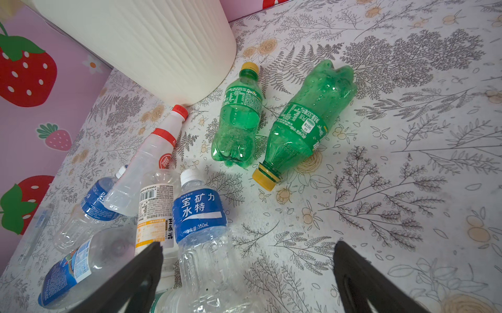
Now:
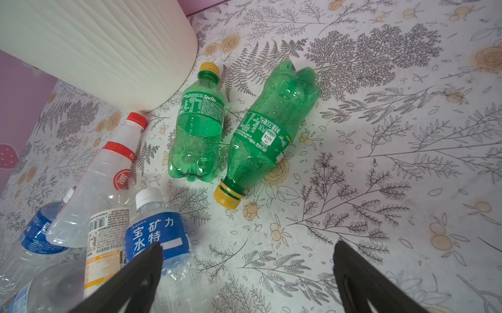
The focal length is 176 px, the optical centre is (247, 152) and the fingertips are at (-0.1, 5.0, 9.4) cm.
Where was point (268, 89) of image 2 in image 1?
[308, 83]
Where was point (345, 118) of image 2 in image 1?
[380, 115]
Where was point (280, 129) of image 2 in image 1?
[319, 119]
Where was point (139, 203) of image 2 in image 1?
[184, 180]
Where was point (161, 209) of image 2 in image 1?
[204, 186]
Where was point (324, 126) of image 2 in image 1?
[359, 122]
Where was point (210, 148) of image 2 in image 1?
[249, 137]
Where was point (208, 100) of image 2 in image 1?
[250, 94]
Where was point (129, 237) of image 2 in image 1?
[177, 206]
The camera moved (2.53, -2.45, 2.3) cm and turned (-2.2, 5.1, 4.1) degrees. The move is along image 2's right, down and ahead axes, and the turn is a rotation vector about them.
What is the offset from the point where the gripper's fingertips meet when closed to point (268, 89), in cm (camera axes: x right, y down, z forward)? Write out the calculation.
In image 1: (308, 83)
Lens distortion: small
Without the rotation = (308, 83) rotated by (2.2, -5.1, -4.1) degrees = (287, 73)
Shift in x = 287 − 268 = 19 px
Pixels from centre = 287 − 247 = 40 px
Depth = (focal length × move right − pixels from centre × move ahead) ÷ shift = (176 × 2.53 − 40 × 2.3) ÷ 19 = (445.28 − 92) ÷ 19 = 353.28 ÷ 19 = 18.6 cm
Right of the camera ≈ 2.2 cm
Down from the camera ≈ -6.3 cm
Offset = (right, down, depth) − fingertips = (2.2, -6.3, 18.6) − (-0.1, 5.0, 9.4) = (2.3, -11.3, 9.2) cm
Would closing now pinch that exact spot? no
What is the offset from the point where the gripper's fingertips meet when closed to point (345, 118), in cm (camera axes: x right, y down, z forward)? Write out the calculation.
In image 1: (380, 115)
Lens distortion: small
Without the rotation = (380, 115) rotated by (2.2, -5.1, -4.1) degrees = (355, 102)
Shift in y = 102 − 118 = -16 px
Pixels from centre = 102 − 152 = -50 px
Depth = (focal length × move down − pixels from centre × move ahead) ÷ shift = (176 × (-2.45) − (-50) × 2.3) ÷ (-16) = (-431.2 − (-115)) ÷ (-16) = -316.2 ÷ (-16) = 19.8 cm
Right of the camera ≈ 11.0 cm
Down from the camera ≈ -3.6 cm
Offset = (right, down, depth) − fingertips = (11.0, -3.6, 19.8) − (-0.1, 5.0, 9.4) = (11.1, -8.6, 10.4) cm
Would closing now pinch that exact spot? no
